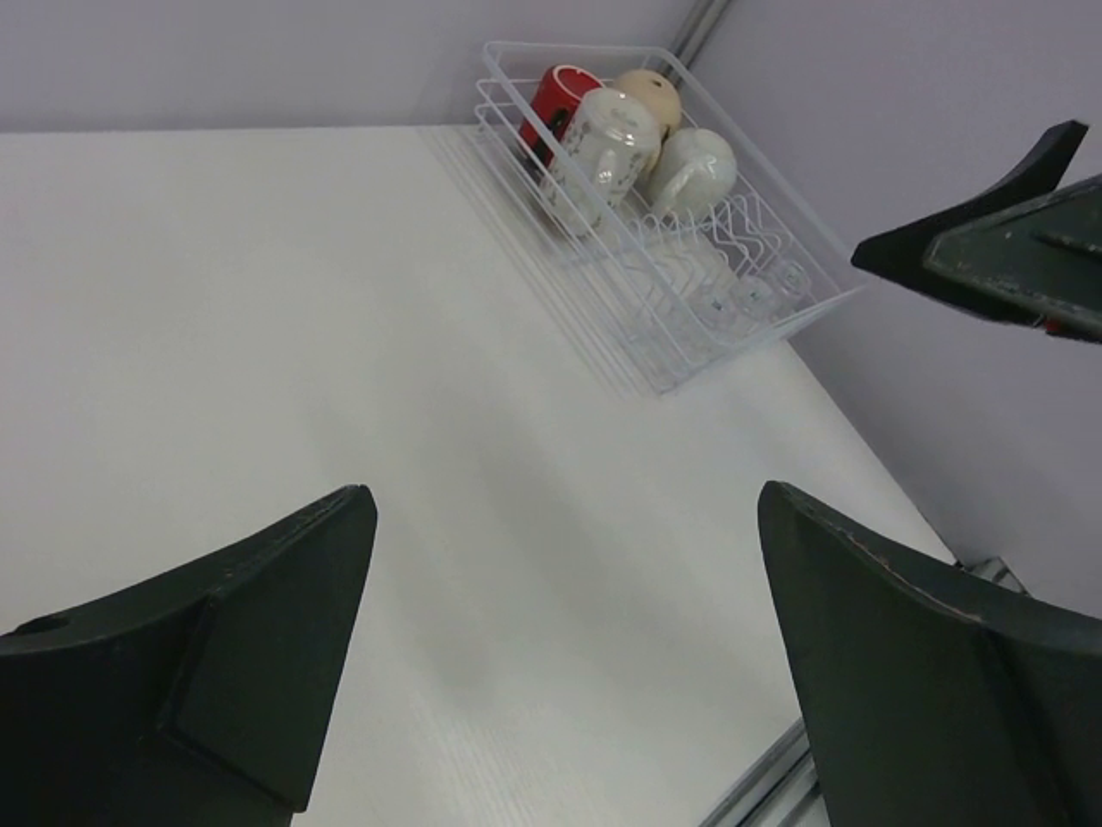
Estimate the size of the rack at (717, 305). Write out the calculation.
Actual size: about 43.0 cm
Edges: (507, 43), (763, 345)
Apparent size = sqrt((763 - 507)^2 + (345 - 43)^2) = 396 px
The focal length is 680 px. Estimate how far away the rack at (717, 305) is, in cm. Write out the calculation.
Depth = focal length * actual size / apparent size = 680 * 43.0 / 396 = 73.8 cm
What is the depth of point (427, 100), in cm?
72.9
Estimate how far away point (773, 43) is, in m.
0.802
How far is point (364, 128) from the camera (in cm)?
70.5
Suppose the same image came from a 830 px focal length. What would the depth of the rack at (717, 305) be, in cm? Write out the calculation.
Depth = focal length * actual size / apparent size = 830 * 43.0 / 396 = 90.1 cm
